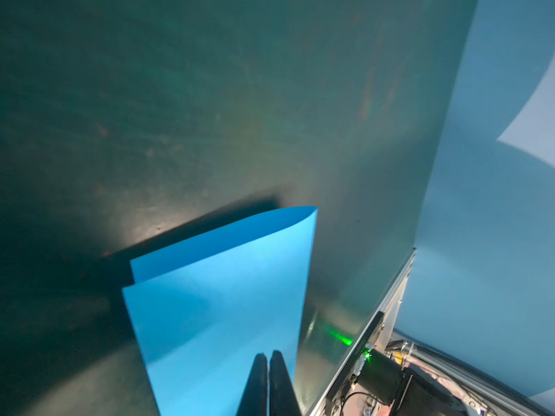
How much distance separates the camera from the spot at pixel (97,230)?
approximately 6.5cm
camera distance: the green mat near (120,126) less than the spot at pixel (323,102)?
yes
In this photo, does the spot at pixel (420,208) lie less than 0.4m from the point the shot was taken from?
no
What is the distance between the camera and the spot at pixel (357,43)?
approximately 13.7cm
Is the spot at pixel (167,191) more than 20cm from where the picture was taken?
no
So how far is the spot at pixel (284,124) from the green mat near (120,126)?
approximately 6.8cm
